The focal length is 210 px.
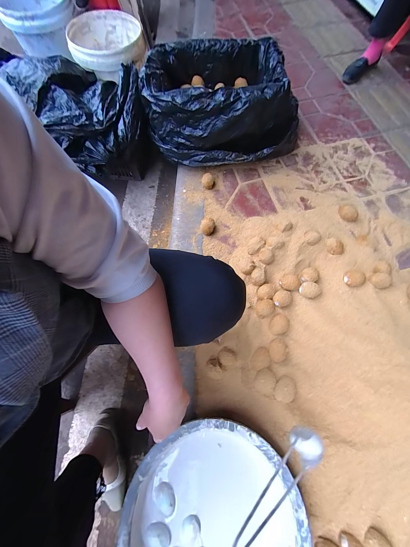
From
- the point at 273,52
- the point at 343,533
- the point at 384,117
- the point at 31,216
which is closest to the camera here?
the point at 31,216

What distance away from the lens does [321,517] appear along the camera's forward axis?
52.4 cm

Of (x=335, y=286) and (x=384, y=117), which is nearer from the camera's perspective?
(x=335, y=286)

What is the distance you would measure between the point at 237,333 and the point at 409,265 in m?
0.69

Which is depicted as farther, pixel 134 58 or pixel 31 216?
pixel 134 58

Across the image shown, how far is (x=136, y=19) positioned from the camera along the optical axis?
2.600ft

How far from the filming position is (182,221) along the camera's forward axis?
808 millimetres

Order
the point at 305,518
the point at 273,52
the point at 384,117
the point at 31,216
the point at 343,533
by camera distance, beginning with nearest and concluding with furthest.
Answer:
the point at 31,216 → the point at 305,518 → the point at 343,533 → the point at 273,52 → the point at 384,117

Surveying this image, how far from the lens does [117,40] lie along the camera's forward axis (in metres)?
0.90

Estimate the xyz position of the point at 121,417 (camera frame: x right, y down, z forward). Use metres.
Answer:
(-0.270, 0.462, 0.697)

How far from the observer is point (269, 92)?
678 millimetres

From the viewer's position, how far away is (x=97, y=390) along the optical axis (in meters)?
0.72

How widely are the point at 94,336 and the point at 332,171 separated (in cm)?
107.7

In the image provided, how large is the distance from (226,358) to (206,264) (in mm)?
358

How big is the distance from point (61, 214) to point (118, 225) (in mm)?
65

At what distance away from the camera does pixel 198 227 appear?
0.80 meters

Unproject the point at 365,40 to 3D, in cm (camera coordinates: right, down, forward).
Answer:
(103.6, -150.7, 127.4)

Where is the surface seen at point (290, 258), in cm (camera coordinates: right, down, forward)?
(30.0, -5.7, 73.1)

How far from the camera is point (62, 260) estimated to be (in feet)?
0.67

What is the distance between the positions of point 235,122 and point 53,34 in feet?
3.04

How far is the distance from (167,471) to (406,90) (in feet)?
6.51

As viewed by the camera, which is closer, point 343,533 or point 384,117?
point 343,533

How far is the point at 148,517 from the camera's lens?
51.2 centimetres
